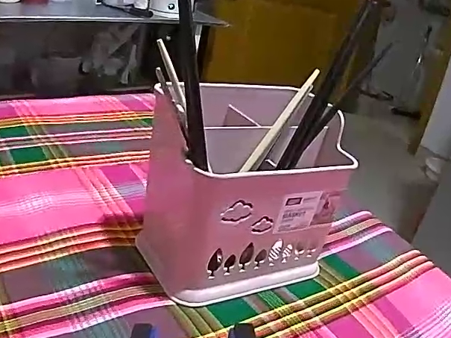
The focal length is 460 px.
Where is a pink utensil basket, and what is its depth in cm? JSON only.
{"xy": [221, 233], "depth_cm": 31.9}
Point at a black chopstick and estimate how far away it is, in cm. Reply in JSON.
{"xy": [188, 55], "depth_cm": 25.8}
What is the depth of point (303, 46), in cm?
184.7
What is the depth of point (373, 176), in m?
2.482
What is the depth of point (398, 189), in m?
2.405
